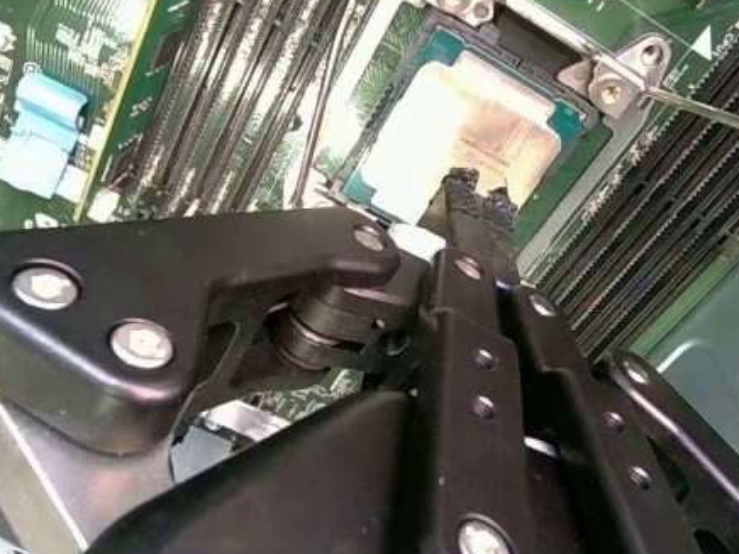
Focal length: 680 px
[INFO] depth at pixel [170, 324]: 75 mm
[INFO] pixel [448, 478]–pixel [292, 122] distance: 134 mm
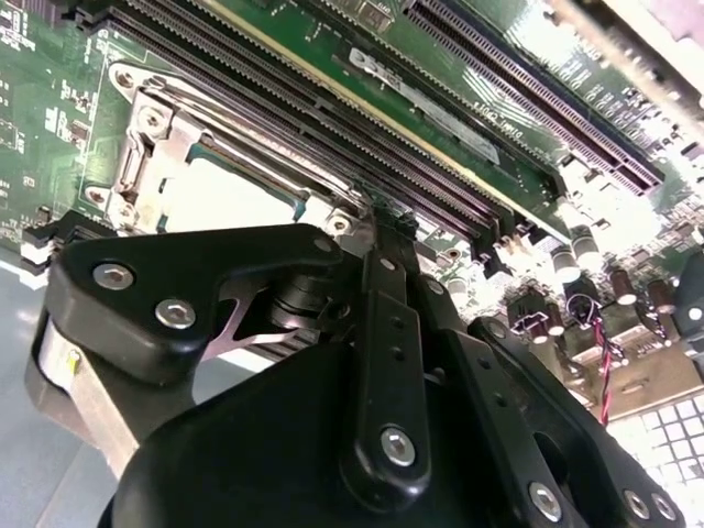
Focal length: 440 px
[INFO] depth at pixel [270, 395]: 70 mm
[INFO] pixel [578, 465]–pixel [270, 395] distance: 63 mm
